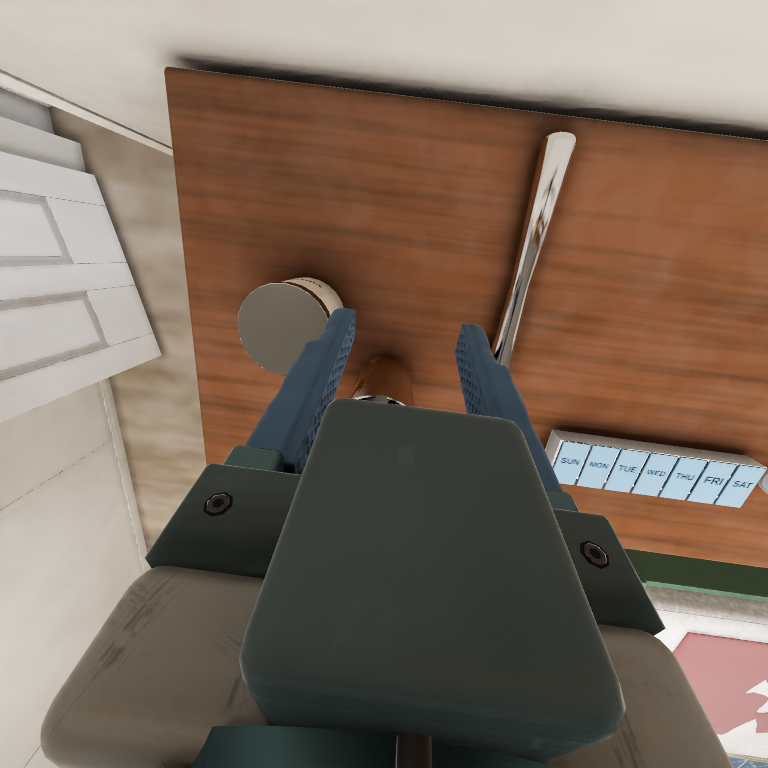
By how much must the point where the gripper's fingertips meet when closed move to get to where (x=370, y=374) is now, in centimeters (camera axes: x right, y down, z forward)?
(-2.4, 1.8, 13.2)

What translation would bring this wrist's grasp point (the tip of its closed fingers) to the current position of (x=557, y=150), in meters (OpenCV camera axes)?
(0.129, -0.162, 0.096)

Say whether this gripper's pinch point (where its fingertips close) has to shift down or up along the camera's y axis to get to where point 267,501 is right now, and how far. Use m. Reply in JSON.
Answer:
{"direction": "down", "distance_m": 0.048}

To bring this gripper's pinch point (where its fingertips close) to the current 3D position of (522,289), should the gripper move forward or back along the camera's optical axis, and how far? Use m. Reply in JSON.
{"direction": "forward", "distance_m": 0.141}

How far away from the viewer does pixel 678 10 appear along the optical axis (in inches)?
6.74

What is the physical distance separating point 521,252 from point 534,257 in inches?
0.49

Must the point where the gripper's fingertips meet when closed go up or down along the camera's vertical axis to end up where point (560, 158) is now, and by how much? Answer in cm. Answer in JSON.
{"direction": "up", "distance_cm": 15.7}

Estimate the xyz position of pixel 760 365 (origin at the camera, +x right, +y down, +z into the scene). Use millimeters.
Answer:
(398, -20, 342)

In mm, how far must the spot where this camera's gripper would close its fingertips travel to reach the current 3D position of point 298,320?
140

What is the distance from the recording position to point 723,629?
4.000ft

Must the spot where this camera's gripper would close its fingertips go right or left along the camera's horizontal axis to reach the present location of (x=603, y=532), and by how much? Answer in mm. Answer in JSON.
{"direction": "right", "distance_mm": 30}

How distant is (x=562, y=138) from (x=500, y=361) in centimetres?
19.0

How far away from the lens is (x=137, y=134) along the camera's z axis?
0.55 metres

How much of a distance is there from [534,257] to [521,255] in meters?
0.01

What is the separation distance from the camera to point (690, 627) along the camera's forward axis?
122.5cm

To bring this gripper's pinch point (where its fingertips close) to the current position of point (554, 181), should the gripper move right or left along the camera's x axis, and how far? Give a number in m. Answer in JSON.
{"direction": "right", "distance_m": 0.131}

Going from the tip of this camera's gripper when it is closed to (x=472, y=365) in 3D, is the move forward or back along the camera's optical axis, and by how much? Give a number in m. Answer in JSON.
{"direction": "back", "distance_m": 0.036}

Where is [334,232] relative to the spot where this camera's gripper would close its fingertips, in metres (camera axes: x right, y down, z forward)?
(-0.060, -0.122, 0.153)

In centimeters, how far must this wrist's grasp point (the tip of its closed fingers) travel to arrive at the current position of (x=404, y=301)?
18.4

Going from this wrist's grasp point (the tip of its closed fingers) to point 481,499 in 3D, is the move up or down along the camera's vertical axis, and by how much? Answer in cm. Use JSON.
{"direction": "down", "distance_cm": 4.1}
